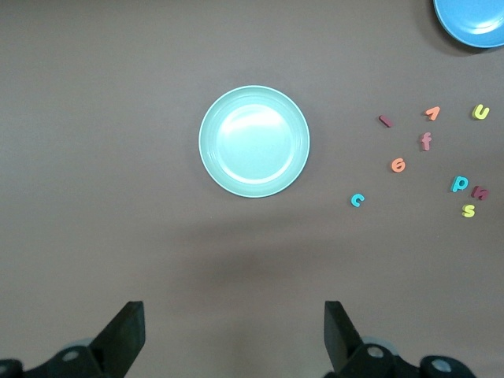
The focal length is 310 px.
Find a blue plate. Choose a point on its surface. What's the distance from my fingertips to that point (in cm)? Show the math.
Where the fingertips would meet: at (235, 307), depth ≈ 16.4 cm
Blue plate: at (254, 135), depth ≈ 56.0 cm
Ahead = object depth − fingertip depth = 56.0 − 16.4 = 39.6 cm
Right of the fingertips ≈ 1.1 cm
Down from the fingertips ≈ -16.6 cm
Distance = √(ahead² + right² + down²) = √(39.6² + 1.1² + (-16.6)²) = 43.0 cm
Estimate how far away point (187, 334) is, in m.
0.621
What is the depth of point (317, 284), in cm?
61.0
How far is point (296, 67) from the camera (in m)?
0.550
